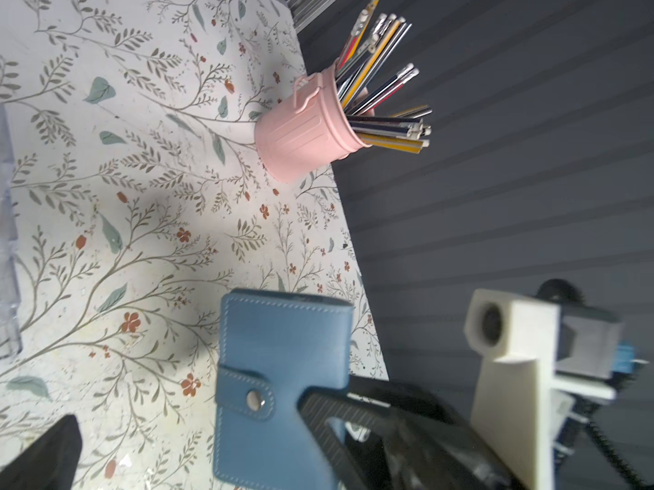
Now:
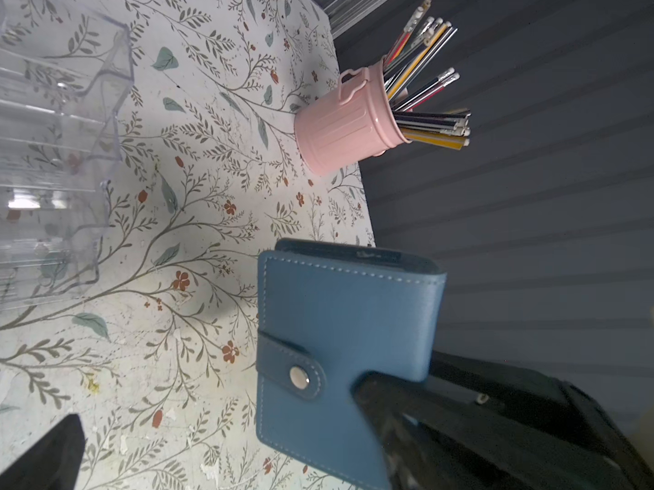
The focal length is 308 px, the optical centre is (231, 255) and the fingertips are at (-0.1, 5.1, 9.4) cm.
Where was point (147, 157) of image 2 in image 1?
[84, 199]
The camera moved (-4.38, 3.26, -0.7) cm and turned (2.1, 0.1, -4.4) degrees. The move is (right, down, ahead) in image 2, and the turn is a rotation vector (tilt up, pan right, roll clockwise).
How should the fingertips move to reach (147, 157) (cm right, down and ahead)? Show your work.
Same point in image 1: (84, 199)
Lens distortion: small
Without the rotation = (84, 199) rotated by (-2.1, -0.1, 4.4) degrees = (89, 200)
Shift in x = 89 − 147 = -58 px
Pixels from centre = 89 − 231 = -142 px
Depth = (focal length × move right − pixels from centre × move ahead) / shift = (308 × (-4.38) − (-142) × (-0.7)) / (-58) = (-1349.04 − 99.4) / (-58) = -1448.44 / (-58) = 25.0 cm
Right of the camera ≈ -6.9 cm
Down from the camera ≈ -7.4 cm
From the fingertips = (right, down, depth) − fingertips = (-6.9, -7.4, 25.0) − (-0.1, 5.1, 9.4) = (-6.8, -12.5, 15.6) cm
Between the fingers? no
